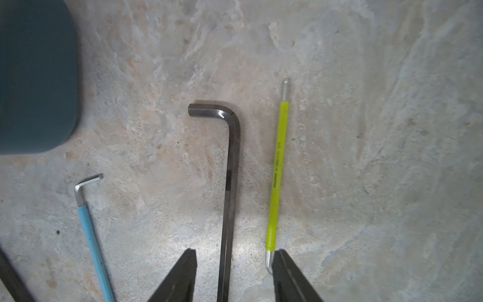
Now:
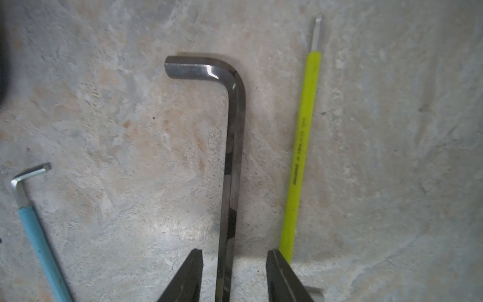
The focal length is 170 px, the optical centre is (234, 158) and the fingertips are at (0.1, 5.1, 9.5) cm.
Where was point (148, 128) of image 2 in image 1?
[174, 149]
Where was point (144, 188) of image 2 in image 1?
[169, 191]
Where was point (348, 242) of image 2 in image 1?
[316, 231]
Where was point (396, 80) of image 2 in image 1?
[339, 117]
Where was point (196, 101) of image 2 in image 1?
[207, 131]
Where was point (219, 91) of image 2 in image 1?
[223, 125]
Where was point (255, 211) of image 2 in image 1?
[248, 208]
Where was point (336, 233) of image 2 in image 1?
[307, 224]
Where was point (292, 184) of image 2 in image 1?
[273, 187]
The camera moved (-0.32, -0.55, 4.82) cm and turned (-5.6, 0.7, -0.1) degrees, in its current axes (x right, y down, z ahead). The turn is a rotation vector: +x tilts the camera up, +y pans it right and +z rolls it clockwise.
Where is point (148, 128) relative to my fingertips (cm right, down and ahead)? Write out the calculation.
Same point in image 1: (174, 149)
Lens distortion: small
With the camera's turn undone = (174, 149) rotated by (5.6, -0.7, 0.1) degrees = (171, 132)
Disparity in x = 171 − 148 = 23 px
Pixels from centre = 171 − 234 = -63 px
Depth = (focal length × move right − pixels from centre × move ahead) / disparity = (170 × (-0.32) − (-63) × 4.82) / 23 = (-54.4 − (-303.66)) / 23 = 249.26 / 23 = 10.8 cm
Right of the camera = (x − centre x) × depth / focal length = (148 − 234) × 10.8 / 170 = -5.5 cm
Down from the camera = (y − centre y) × depth / focal length = (128 − 158) × 10.8 / 170 = -1.9 cm
From the fingertips = (right, down, depth) − fingertips = (-5.5, -1.9, 10.8) − (0.1, 5.1, 9.5) = (-5.6, -7.0, 1.3) cm
Between the fingers? no
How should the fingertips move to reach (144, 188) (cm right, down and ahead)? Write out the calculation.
Same point in image 1: (169, 191)
Lens distortion: small
With the camera's turn undone = (169, 191) rotated by (5.6, -0.7, 0.1) degrees = (167, 174)
Disparity in x = 167 − 144 = 23 px
Pixels from centre = 167 − 234 = -67 px
Depth = (focal length × move right − pixels from centre × move ahead) / disparity = (170 × (-0.32) − (-67) × 4.82) / 23 = (-54.4 − (-322.94)) / 23 = 268.54 / 23 = 11.7 cm
Right of the camera ≈ -6.2 cm
Down from the camera ≈ 1.9 cm
From the fingertips = (right, down, depth) − fingertips = (-6.2, 1.9, 11.7) − (0.1, 5.1, 9.5) = (-6.3, -3.2, 2.2) cm
Between the fingers? no
